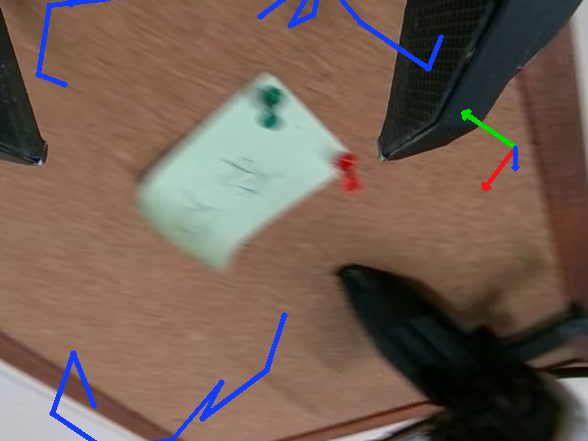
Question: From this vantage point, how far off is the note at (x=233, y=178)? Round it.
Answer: 19 cm

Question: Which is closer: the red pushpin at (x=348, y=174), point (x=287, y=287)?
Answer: the red pushpin at (x=348, y=174)

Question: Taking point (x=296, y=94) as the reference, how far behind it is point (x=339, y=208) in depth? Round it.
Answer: 4 cm

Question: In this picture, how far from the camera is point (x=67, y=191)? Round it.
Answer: 18 cm

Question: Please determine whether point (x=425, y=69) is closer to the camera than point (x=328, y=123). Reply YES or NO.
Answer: YES

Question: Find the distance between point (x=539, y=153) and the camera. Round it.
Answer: 19 cm

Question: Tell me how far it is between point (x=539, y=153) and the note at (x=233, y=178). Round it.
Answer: 12 cm

